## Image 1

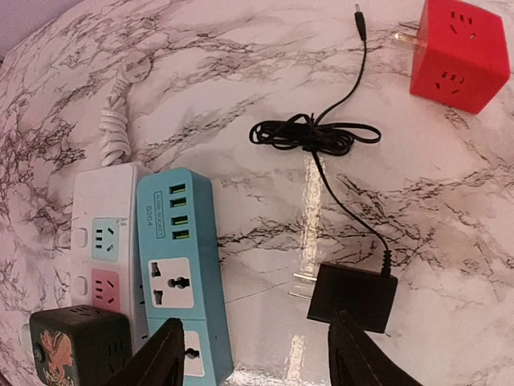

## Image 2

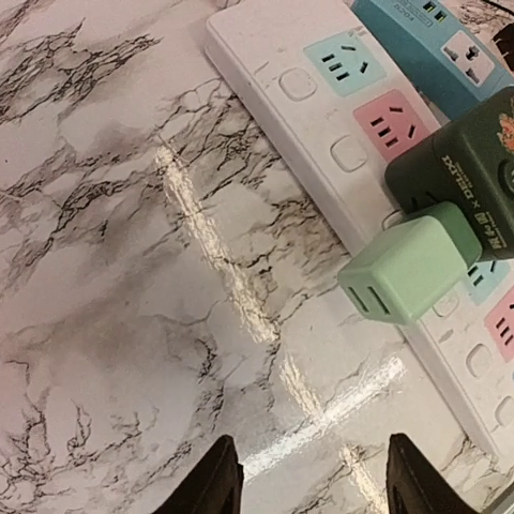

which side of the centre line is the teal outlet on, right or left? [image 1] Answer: Left
